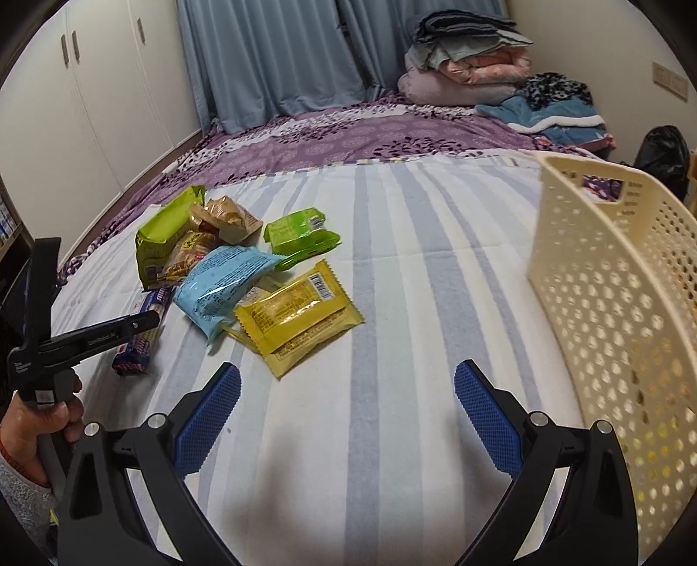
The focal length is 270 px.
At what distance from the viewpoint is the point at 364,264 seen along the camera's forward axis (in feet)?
0.792

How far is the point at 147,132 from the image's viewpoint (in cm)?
81.1

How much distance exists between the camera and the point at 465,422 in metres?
0.131

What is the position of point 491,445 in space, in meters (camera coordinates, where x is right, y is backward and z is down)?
(0.049, -0.071, 0.055)

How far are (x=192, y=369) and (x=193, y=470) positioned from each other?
15.5 centimetres

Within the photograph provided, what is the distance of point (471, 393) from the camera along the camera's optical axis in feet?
0.303

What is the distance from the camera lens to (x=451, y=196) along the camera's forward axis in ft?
1.018

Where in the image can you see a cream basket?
[610,305]

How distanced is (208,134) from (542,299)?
1.684 metres

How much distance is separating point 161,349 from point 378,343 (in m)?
0.208

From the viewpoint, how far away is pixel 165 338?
222 millimetres

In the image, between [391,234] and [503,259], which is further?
[391,234]

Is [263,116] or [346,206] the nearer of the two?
[346,206]

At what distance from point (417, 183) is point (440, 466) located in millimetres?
348

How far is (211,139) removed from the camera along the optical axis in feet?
4.051

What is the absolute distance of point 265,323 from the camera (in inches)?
7.07

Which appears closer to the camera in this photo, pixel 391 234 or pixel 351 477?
pixel 351 477

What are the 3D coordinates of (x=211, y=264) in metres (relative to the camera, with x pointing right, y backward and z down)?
(-0.128, -0.229, -0.021)
